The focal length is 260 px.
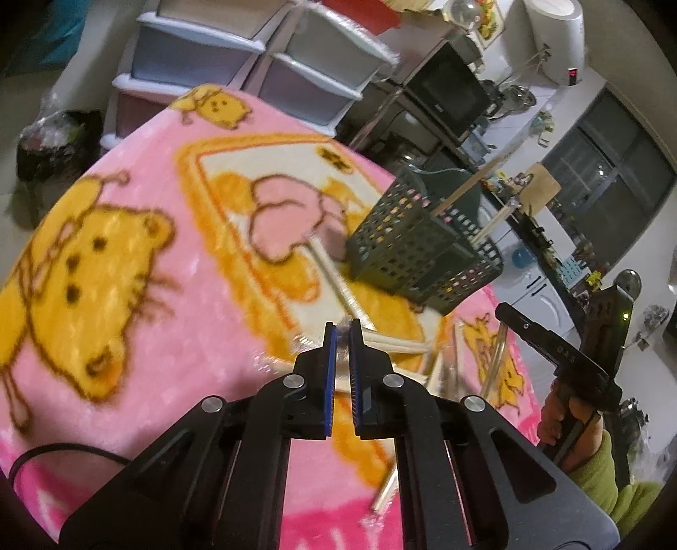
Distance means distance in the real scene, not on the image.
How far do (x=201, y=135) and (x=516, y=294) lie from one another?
1845 mm

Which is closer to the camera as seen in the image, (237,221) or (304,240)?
(237,221)

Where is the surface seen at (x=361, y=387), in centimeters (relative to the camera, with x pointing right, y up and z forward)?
(0.7, -3.6, 7.4)

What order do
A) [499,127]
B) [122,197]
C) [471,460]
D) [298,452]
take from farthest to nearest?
[499,127] → [122,197] → [298,452] → [471,460]

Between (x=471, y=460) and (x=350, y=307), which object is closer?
(x=471, y=460)

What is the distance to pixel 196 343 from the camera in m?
0.145

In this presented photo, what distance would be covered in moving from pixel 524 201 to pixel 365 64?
5.888ft

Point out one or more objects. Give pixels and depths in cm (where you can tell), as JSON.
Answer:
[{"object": "black bin", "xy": [55, 144]}, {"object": "microwave", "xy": [449, 89], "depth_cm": 72.8}, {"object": "pink cartoon blanket", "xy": [127, 254], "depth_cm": 14.5}]

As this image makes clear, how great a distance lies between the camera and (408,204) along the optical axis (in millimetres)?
239

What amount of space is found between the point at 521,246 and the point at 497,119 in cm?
104.7

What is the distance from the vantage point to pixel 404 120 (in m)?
1.312

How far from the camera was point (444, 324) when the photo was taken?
0.338 meters

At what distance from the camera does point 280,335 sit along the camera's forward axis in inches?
7.38

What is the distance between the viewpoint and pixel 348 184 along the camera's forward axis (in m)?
0.444

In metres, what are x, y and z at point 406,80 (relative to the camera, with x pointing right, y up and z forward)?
(0.230, 0.635, 0.684)

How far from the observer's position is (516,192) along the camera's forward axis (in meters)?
1.662

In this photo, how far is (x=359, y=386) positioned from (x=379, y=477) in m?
0.143

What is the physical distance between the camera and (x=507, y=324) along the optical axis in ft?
0.716
